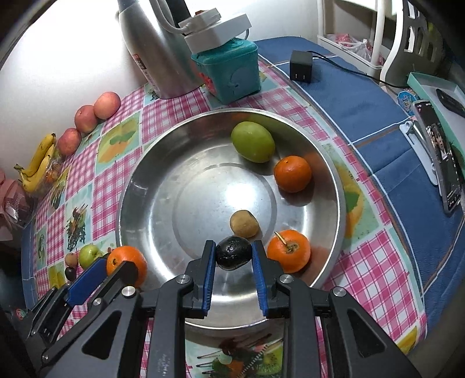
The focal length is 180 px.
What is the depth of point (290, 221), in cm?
16.3
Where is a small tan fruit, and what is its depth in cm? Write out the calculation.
Pixel: (243, 223)
Edges: (233, 232), (255, 217)
Apparent span = sqrt((255 - 233)^2 + (232 - 217)^2) = 27 px
Actual span ≈ 2.3 cm
Distance = focal length * actual span / apparent span = 180 * 2.3 / 27 = 15.3 cm
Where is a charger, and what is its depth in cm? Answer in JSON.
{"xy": [300, 69], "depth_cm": 21.0}
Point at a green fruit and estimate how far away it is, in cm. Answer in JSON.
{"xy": [252, 142], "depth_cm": 16.6}
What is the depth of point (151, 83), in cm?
25.7
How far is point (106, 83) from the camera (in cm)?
29.7
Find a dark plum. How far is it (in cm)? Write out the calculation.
Pixel: (233, 252)
Edges: (225, 238), (240, 267)
Apparent span = sqrt((240 - 225)^2 + (267 - 238)^2) = 33 px
Actual span ≈ 2.1 cm
Distance = focal length * actual span / apparent span = 180 * 2.1 / 33 = 11.5 cm
